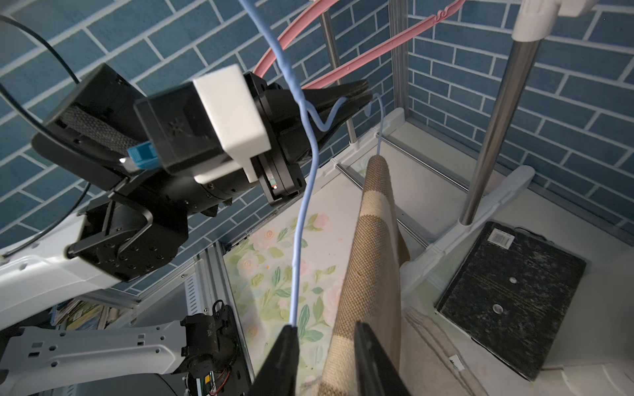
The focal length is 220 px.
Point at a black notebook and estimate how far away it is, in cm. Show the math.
Pixel: (507, 296)
Edges: (483, 346), (541, 238)
Size in the image = √((541 - 483)² + (346 - 238)²) = 123 px
Real size ≈ 22.5 cm
Depth = focal length × real size / size in the image = 220 × 22.5 / 123 = 40.2 cm
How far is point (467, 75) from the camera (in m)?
0.51
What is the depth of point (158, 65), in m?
0.39
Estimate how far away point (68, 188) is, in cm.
43.0
